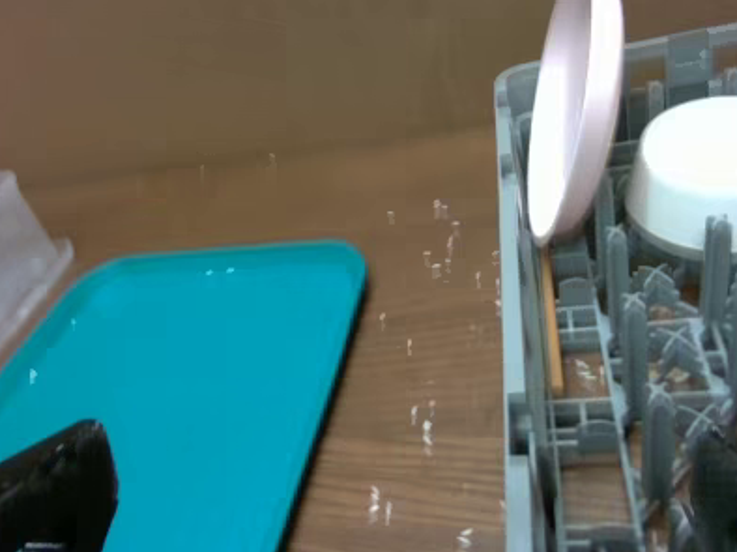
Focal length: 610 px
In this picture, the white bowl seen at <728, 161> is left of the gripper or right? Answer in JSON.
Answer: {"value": "right"}
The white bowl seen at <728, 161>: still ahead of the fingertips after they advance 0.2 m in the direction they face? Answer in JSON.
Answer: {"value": true}
